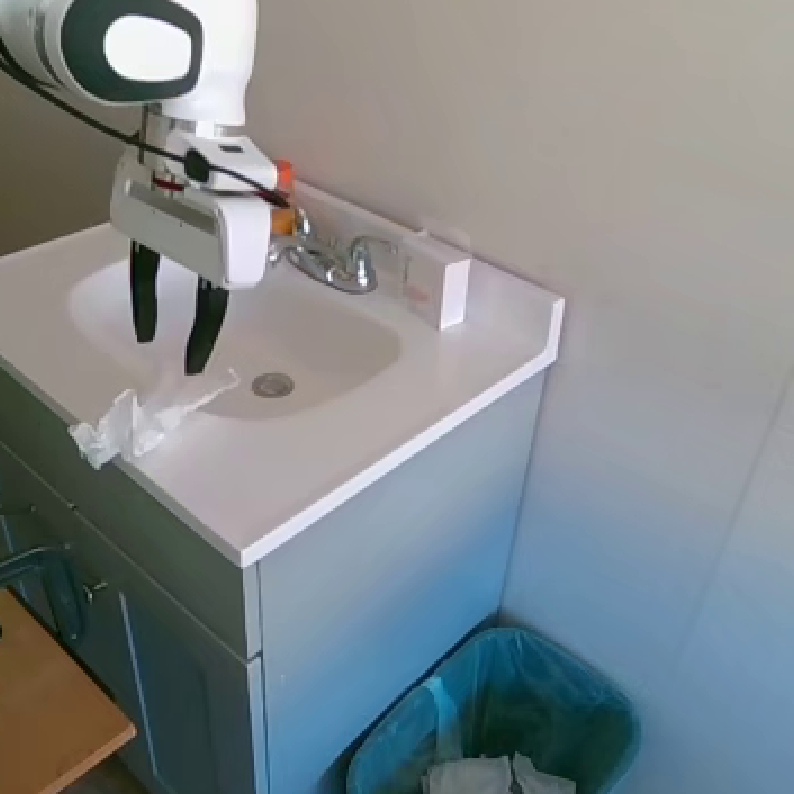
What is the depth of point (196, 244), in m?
0.751
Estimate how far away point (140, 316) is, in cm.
84.4
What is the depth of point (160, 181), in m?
0.758
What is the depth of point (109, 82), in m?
0.650
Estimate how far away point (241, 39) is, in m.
0.715
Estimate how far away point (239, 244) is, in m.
0.719
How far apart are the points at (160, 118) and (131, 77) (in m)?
0.072
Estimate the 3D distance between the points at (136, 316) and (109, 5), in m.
0.301
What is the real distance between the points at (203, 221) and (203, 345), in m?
0.113
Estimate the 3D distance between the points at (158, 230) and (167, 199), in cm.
3.0
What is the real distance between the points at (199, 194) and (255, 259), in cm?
6.9
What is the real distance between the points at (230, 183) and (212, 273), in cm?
7.9
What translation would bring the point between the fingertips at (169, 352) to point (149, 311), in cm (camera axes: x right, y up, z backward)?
-2.3, 4.0, -1.5
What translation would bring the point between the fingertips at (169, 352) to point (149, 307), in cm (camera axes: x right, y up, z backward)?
-2.2, 4.4, -1.4
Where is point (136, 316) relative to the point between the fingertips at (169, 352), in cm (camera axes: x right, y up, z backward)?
-3.6, 3.5, -1.4
